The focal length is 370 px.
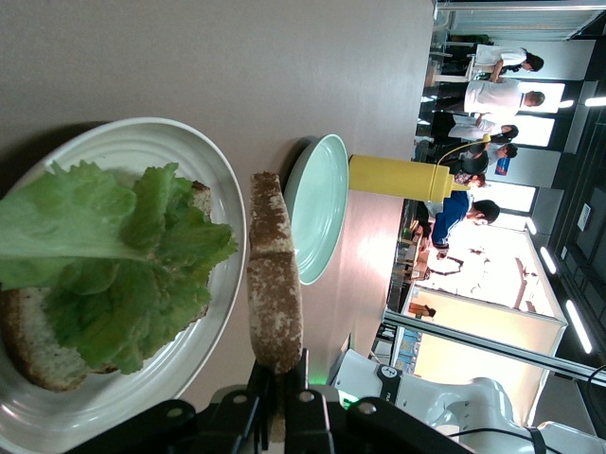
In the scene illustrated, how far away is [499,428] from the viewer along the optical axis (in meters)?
0.746

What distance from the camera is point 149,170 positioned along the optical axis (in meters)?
0.194

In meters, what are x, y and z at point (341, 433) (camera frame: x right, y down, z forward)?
(0.010, 0.060, 0.108)

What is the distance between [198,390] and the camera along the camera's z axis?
1.118ft

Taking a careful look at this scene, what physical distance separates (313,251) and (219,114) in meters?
0.291

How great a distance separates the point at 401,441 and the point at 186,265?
13.4 cm

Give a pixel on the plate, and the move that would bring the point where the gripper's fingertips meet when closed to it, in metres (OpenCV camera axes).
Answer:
(222,184), offset (-0.054, -0.098, 0.120)

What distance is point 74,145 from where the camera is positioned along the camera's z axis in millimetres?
166

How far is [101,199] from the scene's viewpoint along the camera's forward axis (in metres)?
0.161

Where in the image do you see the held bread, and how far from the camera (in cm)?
(276, 294), 13.0 cm

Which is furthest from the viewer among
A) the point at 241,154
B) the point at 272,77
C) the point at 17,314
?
the point at 272,77

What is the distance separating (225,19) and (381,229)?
35.39 inches

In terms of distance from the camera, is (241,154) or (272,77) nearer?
(241,154)

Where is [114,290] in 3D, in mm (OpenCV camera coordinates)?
(-96, 30, 183)

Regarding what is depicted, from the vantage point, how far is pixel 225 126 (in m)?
0.304

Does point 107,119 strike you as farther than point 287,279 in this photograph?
Yes

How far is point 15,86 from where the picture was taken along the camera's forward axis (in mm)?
159

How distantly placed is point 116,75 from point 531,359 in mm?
1610

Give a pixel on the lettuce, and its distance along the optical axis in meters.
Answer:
(115, 260), 0.172 meters

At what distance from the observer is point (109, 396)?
0.743 feet
